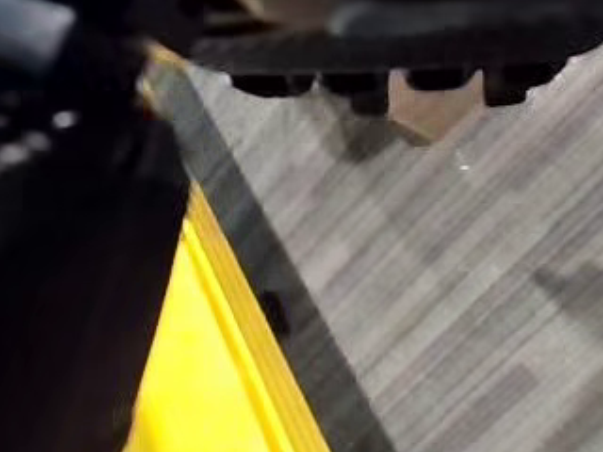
the surface at <447, 294> ↔ the surface at <468, 125> distance - 21.0 cm
the surface at <281, 213> distance to camera - 84.2 cm
the surface at <570, 377> camera distance - 59.2 cm
the surface at <468, 125> camera range - 68.8 cm
3D distance between the surface at <281, 213> and the surface at <377, 413> - 30.5 cm
